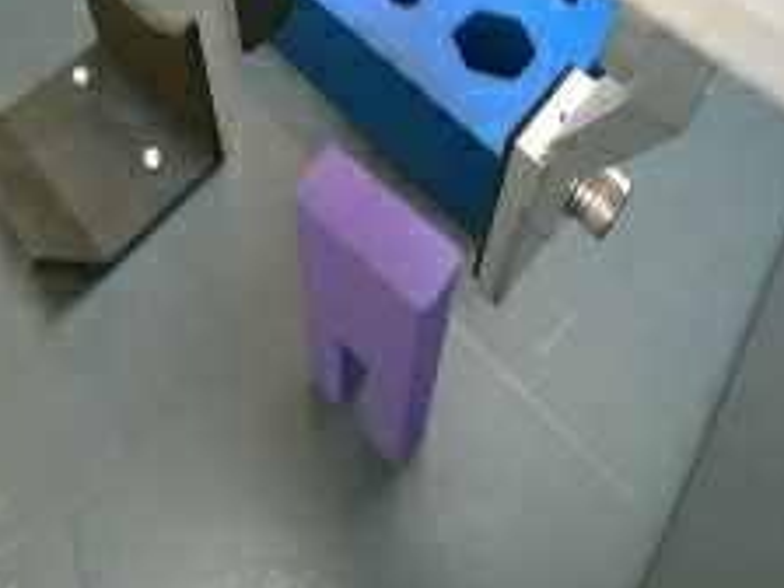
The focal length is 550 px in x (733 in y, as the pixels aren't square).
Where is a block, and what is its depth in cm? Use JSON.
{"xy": [369, 313], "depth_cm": 17.7}
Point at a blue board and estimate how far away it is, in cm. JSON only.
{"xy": [432, 15], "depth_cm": 29.2}
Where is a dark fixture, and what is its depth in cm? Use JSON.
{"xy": [82, 120], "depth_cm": 32.0}
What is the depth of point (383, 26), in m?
0.289
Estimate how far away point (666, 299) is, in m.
0.269
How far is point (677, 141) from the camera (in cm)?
31.7
